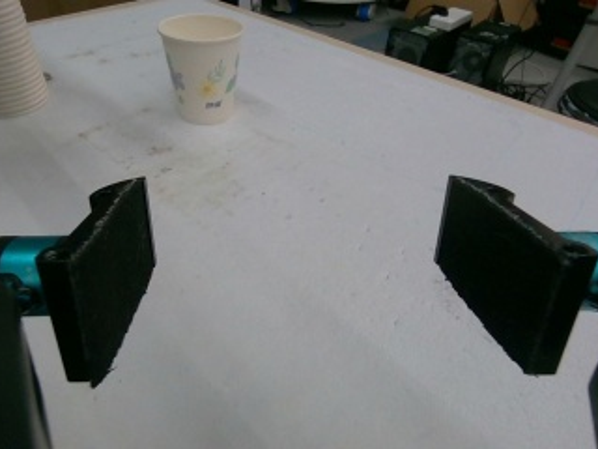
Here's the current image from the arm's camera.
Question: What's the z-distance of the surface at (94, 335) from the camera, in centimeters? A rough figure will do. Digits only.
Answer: 7

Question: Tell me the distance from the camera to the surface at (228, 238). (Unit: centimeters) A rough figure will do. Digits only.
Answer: 27

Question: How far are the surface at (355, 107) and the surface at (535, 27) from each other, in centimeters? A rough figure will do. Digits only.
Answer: 259

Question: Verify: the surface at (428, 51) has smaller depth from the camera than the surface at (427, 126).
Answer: No.

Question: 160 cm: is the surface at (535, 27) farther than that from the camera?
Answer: Yes.

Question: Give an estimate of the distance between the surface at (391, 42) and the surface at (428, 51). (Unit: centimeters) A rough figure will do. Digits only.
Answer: 15

